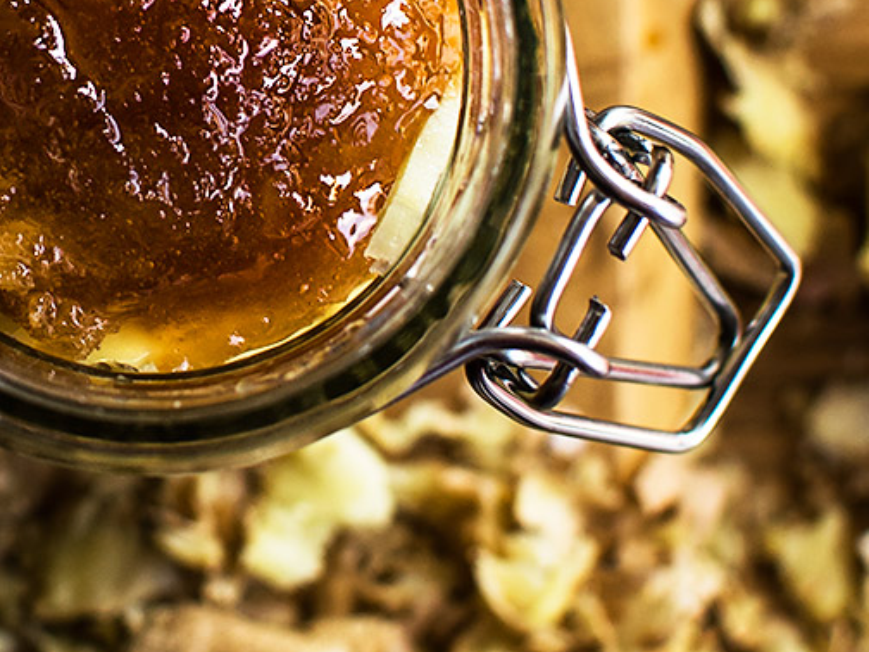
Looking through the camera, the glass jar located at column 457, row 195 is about 187 millimetres away.
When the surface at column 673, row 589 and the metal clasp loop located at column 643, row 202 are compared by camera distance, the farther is the surface at column 673, row 589.
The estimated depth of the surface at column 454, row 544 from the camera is 247 millimetres.
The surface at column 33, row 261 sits 180 millimetres from the camera.
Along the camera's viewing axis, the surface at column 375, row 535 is 248 millimetres out.
